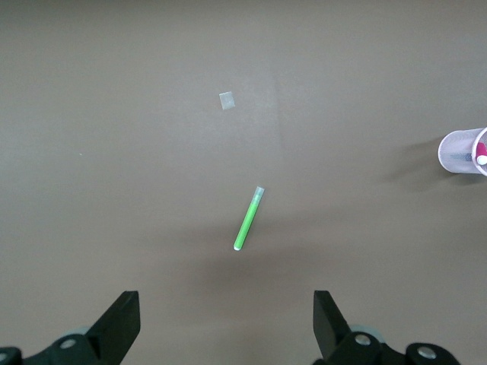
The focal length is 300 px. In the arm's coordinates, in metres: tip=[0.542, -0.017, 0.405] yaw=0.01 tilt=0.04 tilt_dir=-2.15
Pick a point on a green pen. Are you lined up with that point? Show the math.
Green pen: at (254, 204)
Spot straight below the gripper: (246, 191)
Gap right in the image ≈ 0.016 m
Gap up in the image ≈ -0.026 m
Image right, in the arm's axes = (cos(yaw), sin(yaw)) = (cos(0.01), sin(0.01)) = (1.000, 0.010)
Image up, in the arm's axes = (-sin(yaw), cos(yaw)) = (-0.010, 1.000)
Move = gap right · image right + gap up · image up = 0.016 · (1.000, 0.010) + (-0.026) · (-0.010, 1.000) = (0.016, -0.026) m
New position = tip + move = (0.542, -0.017) + (0.016, -0.026) = (0.558, -0.043) m
Length of the move = √(0.016² + (-0.026)²) = 0.031 m
Lined up (within 0.02 m)? 0.031 ≥ 0.02, so no
